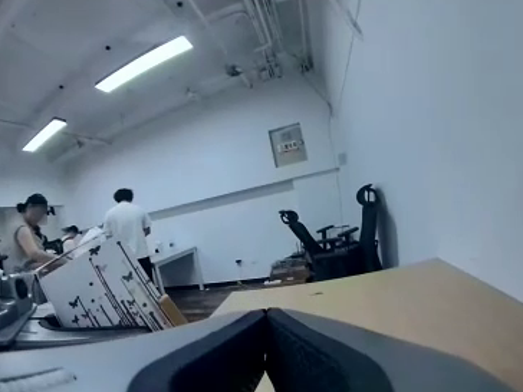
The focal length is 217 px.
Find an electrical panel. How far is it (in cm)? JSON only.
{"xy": [288, 144], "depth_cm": 280.1}
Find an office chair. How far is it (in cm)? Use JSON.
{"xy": [371, 234], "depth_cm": 145.6}
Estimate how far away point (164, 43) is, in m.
1.550
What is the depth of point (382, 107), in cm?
108.6
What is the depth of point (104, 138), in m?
3.245
